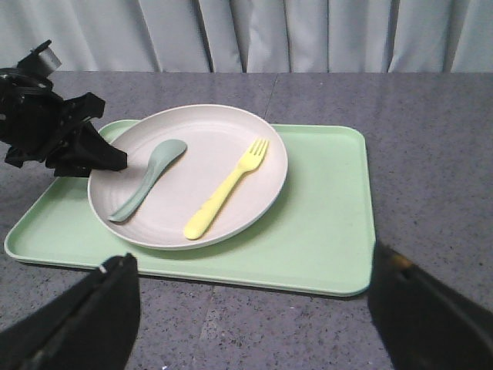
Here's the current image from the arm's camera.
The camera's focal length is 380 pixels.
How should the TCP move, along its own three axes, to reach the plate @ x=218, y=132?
Left: 4.2 centimetres, down: 5.6 centimetres, forward: 41.1 centimetres
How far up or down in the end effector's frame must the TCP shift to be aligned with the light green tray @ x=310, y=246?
Down: 12.4 centimetres
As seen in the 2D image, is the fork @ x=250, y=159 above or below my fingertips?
Above
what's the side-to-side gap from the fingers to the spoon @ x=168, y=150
Left: 10.5 centimetres
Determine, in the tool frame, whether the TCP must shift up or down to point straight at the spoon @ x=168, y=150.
Down
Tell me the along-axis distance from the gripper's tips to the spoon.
38.0 centimetres
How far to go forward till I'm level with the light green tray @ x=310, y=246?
22.7 centimetres
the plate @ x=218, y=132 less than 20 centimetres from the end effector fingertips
Nope
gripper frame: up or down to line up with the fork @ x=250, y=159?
Down
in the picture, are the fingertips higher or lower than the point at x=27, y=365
Higher
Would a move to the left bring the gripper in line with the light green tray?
Nope
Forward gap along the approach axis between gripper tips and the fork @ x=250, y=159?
35.8 centimetres
